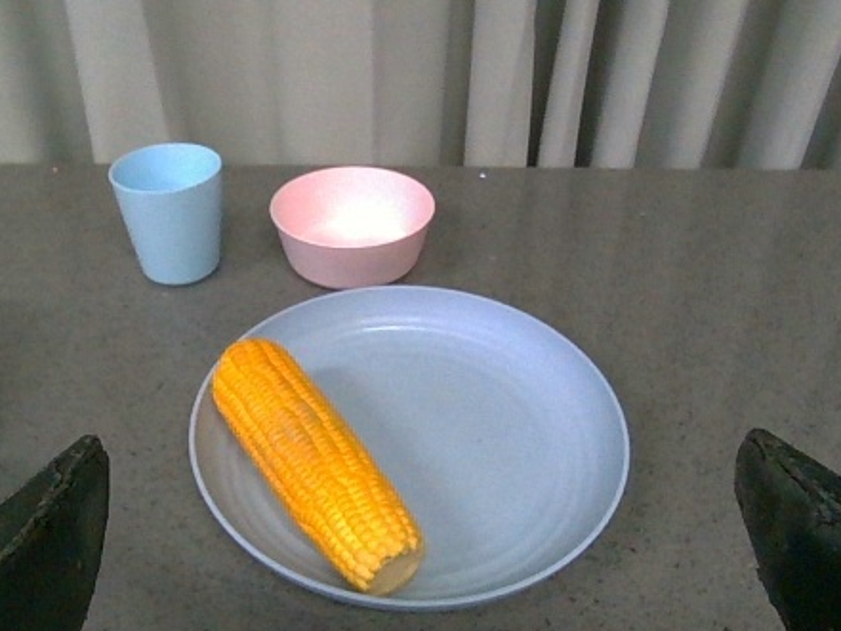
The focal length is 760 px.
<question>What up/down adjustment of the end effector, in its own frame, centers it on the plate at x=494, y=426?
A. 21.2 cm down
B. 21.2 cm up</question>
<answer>A.</answer>
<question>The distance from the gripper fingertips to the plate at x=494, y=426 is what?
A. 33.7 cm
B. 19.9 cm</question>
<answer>A.</answer>
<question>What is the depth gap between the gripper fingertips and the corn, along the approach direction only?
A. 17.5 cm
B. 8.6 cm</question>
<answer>A.</answer>
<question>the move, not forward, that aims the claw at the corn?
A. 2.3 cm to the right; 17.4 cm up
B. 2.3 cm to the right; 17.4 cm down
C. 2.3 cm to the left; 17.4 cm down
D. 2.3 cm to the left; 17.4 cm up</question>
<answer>C.</answer>
